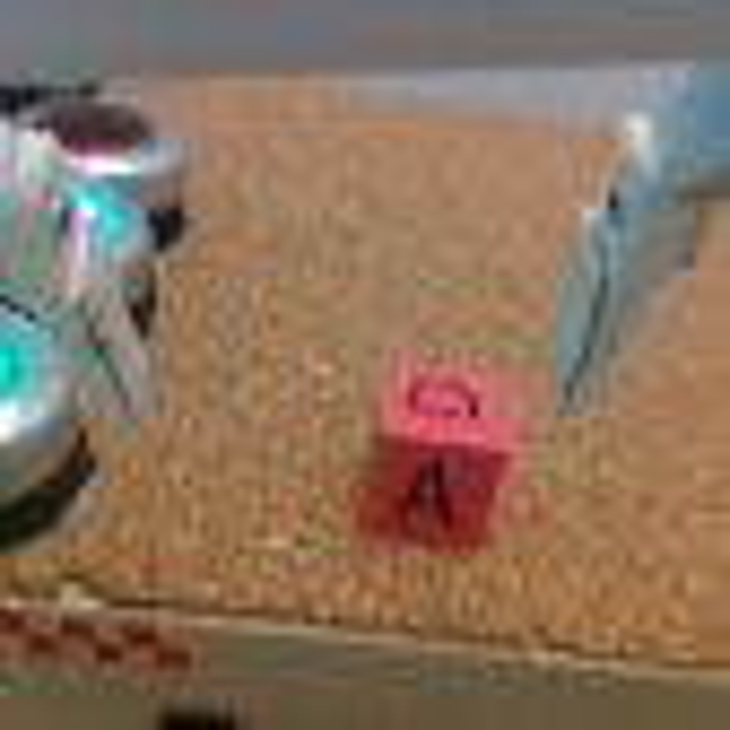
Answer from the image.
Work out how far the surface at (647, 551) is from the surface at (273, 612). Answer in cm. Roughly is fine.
About 11 centimetres.
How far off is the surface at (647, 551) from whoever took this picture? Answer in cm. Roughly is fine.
26 centimetres.
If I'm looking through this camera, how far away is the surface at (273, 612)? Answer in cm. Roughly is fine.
Estimated at 23 centimetres.
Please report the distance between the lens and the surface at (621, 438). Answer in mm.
The surface at (621, 438) sits about 305 millimetres away.
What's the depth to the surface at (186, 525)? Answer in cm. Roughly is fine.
The surface at (186, 525) sits about 24 centimetres away.
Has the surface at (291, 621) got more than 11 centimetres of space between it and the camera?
Yep.
